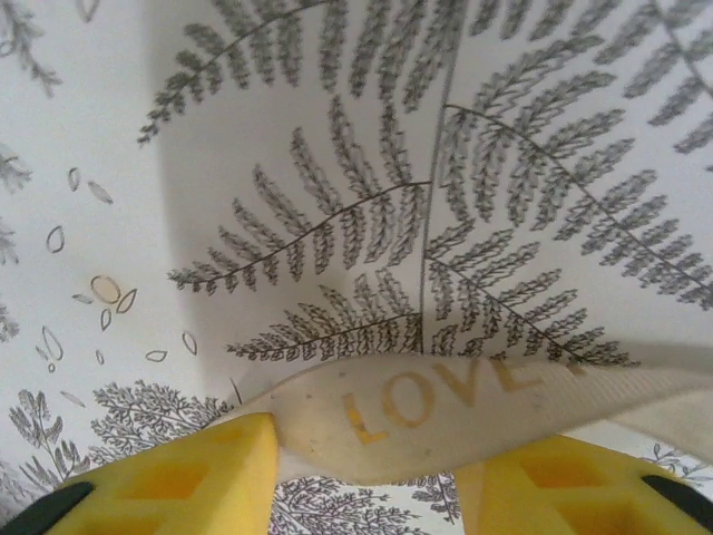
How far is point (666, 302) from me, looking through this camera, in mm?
About 67 millimetres
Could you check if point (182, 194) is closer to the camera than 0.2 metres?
Yep
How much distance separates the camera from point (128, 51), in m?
About 0.067 metres
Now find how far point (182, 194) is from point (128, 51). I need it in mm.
About 24 millimetres
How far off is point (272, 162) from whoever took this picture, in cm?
About 7.1 centimetres
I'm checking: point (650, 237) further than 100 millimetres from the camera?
Nope
